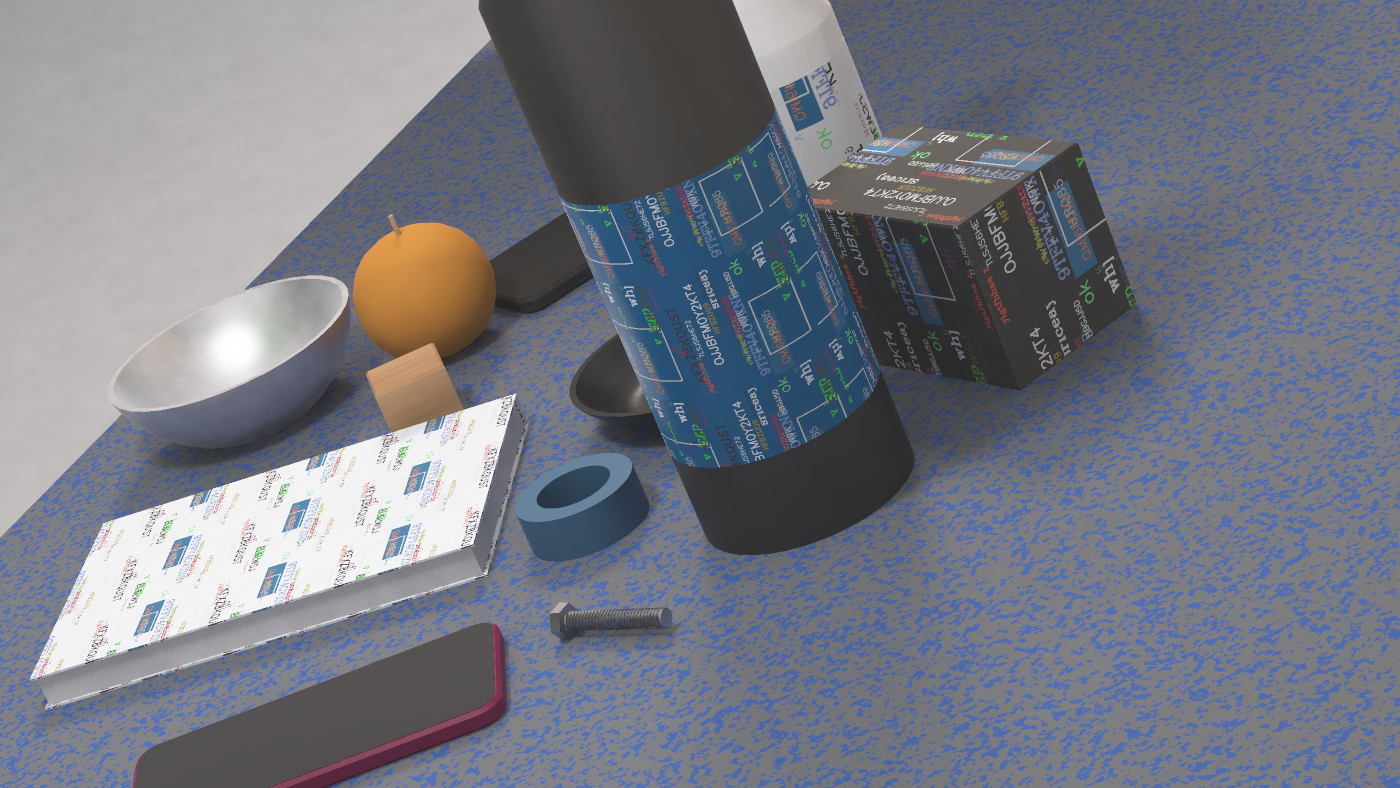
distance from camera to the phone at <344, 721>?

1.44 m

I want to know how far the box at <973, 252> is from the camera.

1.47 m

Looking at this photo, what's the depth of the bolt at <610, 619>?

1.43 m

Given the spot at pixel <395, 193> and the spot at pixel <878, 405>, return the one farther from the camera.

The spot at pixel <395, 193>

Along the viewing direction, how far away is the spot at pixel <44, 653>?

1.58 m

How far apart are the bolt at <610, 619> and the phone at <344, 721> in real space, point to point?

0.11 m

